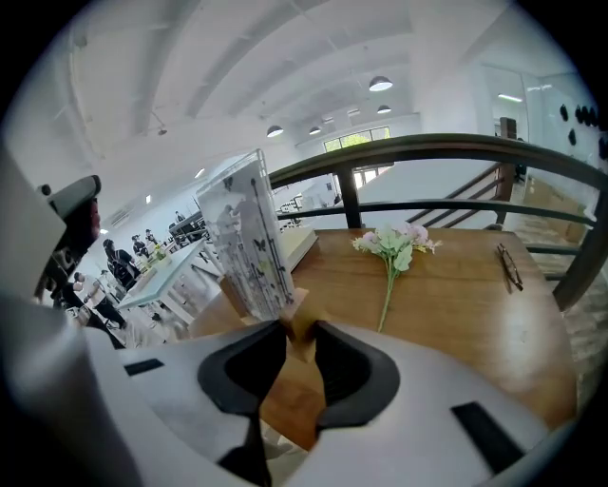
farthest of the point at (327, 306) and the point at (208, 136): The point at (208, 136)
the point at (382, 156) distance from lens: 38 cm
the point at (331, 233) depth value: 57 cm
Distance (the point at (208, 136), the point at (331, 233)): 504 cm
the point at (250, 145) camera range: 416 cm
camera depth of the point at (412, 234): 32 cm
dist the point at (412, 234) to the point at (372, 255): 12 cm
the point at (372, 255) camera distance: 38 cm
